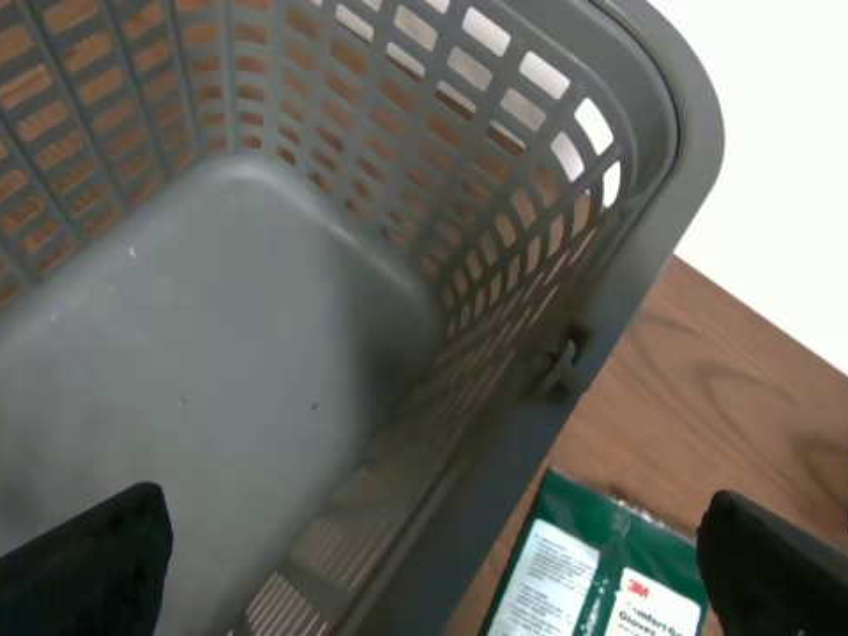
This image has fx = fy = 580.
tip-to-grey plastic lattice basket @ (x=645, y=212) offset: 75 mm right / 16 mm up / 129 mm forward
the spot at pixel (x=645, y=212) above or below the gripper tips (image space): above
